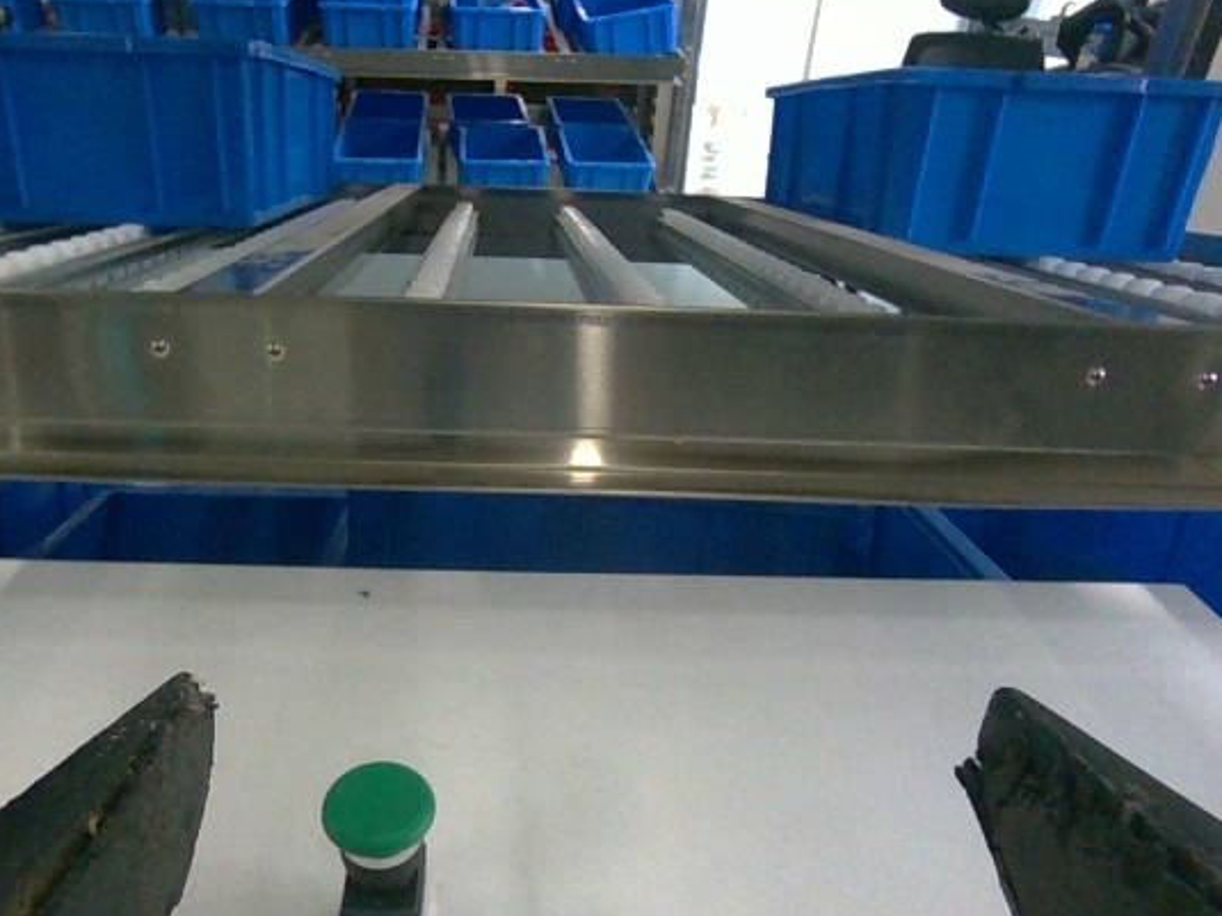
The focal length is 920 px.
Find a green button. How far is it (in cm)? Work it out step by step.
Location: (382, 802)
Opposite edges: (323, 810), (435, 810)
Apparent span = 435 − 323 = 112 px
Physical span ≈ 3.7 cm
Distance from the camera = focal length × physical span ÷ apparent span = 920 × 3.7 ÷ 112 = 30.4 cm
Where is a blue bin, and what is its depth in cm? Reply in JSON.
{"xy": [133, 163], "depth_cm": 88.0}
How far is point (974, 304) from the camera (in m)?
0.555
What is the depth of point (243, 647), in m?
0.482
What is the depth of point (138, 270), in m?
0.833
